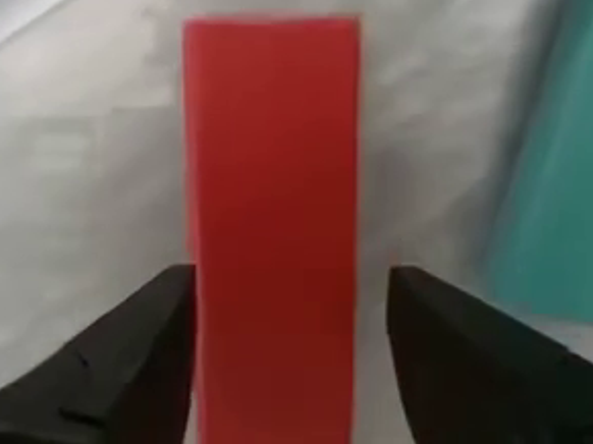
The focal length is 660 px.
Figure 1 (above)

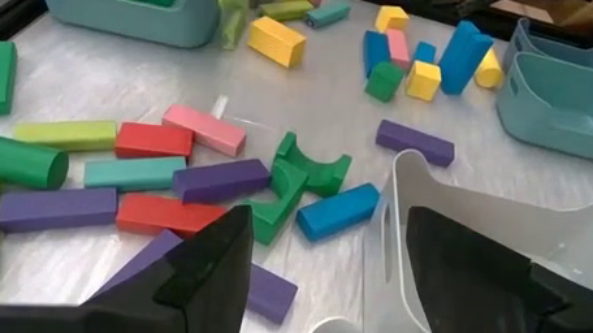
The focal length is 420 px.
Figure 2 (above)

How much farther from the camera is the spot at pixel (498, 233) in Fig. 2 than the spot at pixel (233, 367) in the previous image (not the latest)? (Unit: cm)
24.0 centimeters

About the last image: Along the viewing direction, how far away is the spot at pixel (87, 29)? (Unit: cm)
45.2 centimeters

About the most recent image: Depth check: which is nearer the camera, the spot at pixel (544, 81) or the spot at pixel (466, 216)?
The spot at pixel (466, 216)

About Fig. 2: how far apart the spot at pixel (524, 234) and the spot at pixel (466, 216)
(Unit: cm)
5.3 centimeters

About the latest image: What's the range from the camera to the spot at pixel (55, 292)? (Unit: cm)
26.4 centimeters

